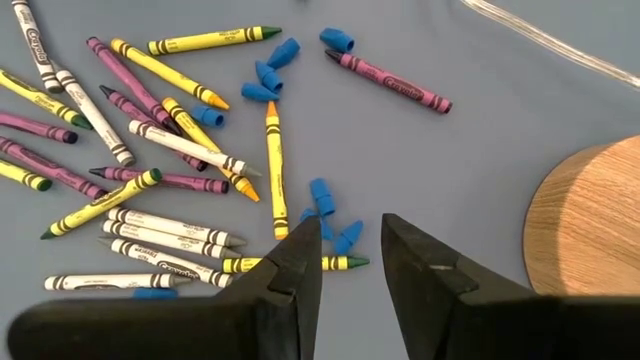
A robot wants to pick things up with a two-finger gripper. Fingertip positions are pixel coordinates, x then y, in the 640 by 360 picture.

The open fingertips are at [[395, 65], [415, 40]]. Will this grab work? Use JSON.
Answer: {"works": false, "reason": "misses"}

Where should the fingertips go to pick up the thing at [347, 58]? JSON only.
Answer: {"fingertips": [[366, 96], [391, 59]]}

